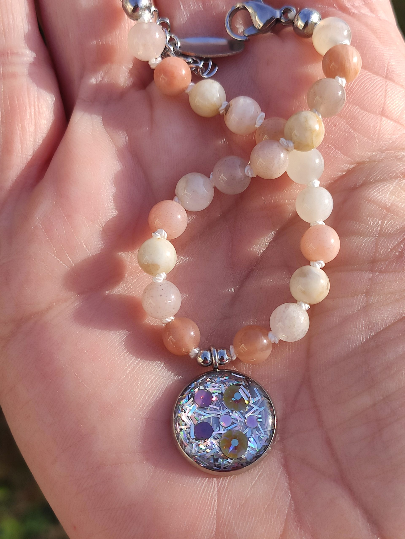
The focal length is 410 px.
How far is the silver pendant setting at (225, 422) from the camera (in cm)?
8.5
